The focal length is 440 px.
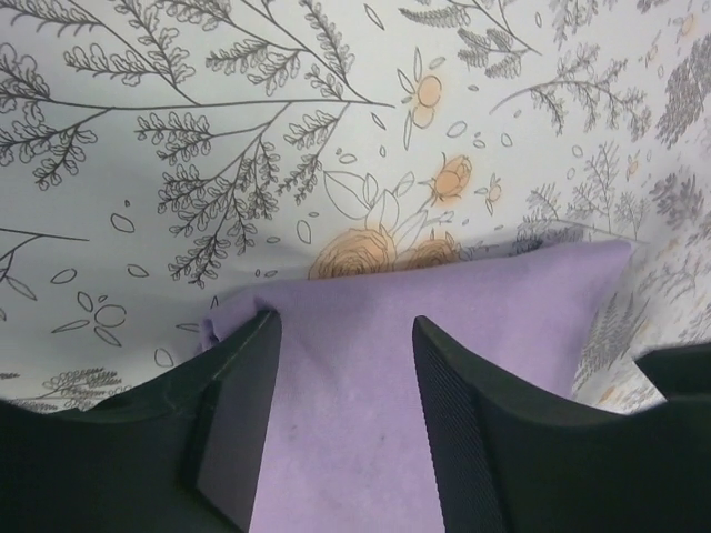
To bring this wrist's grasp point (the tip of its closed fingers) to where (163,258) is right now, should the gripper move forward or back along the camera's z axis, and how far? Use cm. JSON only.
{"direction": "back", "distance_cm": 2.2}

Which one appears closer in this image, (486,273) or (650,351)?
(486,273)

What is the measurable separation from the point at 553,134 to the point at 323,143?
0.12 metres

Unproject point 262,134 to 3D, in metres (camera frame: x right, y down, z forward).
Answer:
(-0.024, -0.039, 0.126)

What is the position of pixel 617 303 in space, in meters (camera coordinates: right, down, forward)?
(0.209, 0.026, 0.334)

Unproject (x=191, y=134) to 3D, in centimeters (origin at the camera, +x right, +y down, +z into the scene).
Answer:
(-4.1, -3.6, 11.6)

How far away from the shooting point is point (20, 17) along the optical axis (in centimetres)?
8.8

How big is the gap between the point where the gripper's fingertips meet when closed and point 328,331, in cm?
1.2

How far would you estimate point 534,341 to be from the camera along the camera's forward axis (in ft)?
0.76

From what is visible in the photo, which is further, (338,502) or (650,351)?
(650,351)

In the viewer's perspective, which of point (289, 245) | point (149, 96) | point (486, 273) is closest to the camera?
point (149, 96)

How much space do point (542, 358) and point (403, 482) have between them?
0.333 feet

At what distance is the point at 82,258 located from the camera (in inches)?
4.55

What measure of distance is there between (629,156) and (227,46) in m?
0.23

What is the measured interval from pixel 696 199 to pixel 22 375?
16.28 inches

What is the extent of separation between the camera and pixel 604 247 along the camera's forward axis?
0.766ft

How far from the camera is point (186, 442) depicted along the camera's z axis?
6.8 cm

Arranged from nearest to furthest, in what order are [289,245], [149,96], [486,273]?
[149,96] → [289,245] → [486,273]

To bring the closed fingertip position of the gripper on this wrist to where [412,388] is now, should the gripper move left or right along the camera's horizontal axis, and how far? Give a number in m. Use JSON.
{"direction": "right", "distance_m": 0.031}

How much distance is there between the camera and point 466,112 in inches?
6.42

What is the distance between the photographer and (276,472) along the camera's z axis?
0.18 m

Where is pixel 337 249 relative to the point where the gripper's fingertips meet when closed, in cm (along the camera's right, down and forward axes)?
(-0.2, -2.6, 1.1)

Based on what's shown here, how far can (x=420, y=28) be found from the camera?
0.449 ft

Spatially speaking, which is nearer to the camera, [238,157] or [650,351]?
[238,157]

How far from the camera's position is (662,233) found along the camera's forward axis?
0.32 meters

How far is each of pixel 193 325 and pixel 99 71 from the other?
78 mm

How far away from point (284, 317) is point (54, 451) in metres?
0.11
